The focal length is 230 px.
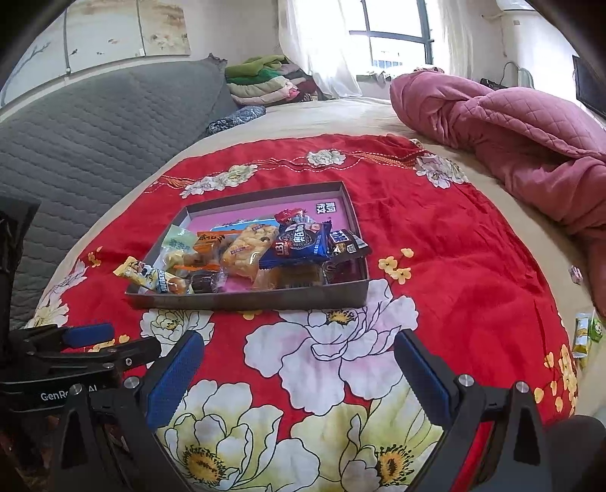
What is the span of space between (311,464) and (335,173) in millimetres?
466

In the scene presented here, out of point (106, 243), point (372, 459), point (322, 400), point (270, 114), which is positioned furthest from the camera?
point (270, 114)

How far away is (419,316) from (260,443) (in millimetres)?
177

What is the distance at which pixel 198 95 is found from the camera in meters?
1.064

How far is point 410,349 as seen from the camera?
0.093 metres

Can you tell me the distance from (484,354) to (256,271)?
0.255 meters

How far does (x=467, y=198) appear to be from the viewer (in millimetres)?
359

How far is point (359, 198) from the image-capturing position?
0.375 metres

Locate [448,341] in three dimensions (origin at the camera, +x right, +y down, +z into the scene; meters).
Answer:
(0.134, 0.069, 0.172)

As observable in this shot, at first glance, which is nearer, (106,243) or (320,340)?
(320,340)

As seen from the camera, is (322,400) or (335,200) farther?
(335,200)

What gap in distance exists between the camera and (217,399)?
0.562 ft

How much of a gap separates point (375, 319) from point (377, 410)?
89 mm

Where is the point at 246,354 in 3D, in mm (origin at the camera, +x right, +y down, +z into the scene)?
(-51, 85, 206)

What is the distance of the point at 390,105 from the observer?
3.631 feet

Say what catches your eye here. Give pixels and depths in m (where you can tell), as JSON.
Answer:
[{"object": "small yellow-green packet", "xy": [585, 333]}, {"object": "blue pack", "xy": [301, 242], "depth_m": 0.218}]

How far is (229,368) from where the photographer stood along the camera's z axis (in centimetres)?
19.6

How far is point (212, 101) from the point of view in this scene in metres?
1.202
